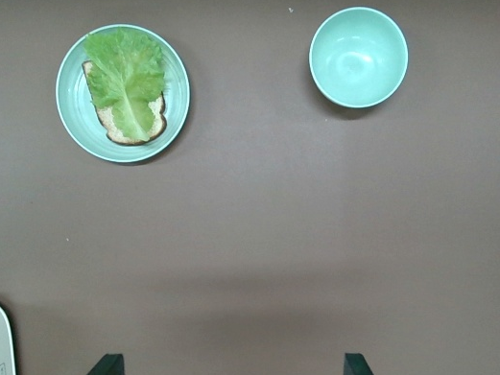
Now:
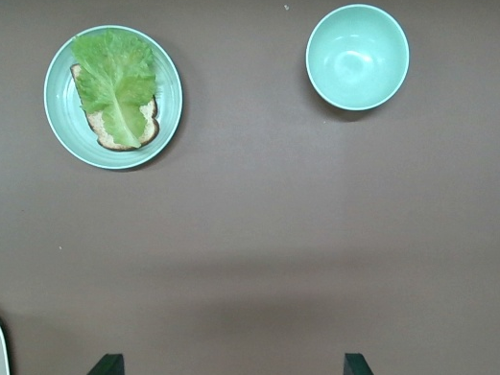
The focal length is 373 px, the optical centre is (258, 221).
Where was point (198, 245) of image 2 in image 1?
[202, 237]
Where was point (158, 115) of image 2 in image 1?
[166, 111]
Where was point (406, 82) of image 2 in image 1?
[405, 82]
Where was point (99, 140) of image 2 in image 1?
[108, 134]
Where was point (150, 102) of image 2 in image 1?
[158, 98]
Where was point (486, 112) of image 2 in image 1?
[481, 112]
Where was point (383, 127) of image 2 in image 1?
[382, 125]
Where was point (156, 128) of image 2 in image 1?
[164, 123]
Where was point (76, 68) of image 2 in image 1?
[87, 65]
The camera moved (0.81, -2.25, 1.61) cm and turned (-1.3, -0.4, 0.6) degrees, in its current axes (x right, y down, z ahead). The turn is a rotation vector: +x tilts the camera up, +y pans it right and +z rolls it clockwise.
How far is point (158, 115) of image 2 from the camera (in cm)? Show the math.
Match in image 1: (166, 111)
Lens distortion: small
With the camera's turn undone = (166, 111) rotated by (1.3, 0.4, -0.6) degrees = (167, 103)
Disparity in y = 103 - 115 = -12 px
Pixels from centre = 103 - 221 = -118 px
Depth = (focal length * move down - pixels from centre * move ahead) / disparity = (373 * (-2.25) - (-118) * 1.61) / (-12) = (-839.25 - (-189.98)) / (-12) = -649.27 / (-12) = 54.1 cm
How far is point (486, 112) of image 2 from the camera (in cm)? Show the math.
Match in image 1: (481, 112)
Lens distortion: small
With the camera's turn undone = (481, 112) rotated by (1.3, 0.4, -0.6) degrees = (485, 100)
Disparity in y = 100 - 112 = -12 px
Pixels from centre = 100 - 221 = -121 px
Depth = (focal length * move down - pixels from centre * move ahead) / disparity = (373 * (-2.25) - (-121) * 1.61) / (-12) = (-839.25 - (-194.81)) / (-12) = -644.44 / (-12) = 53.7 cm
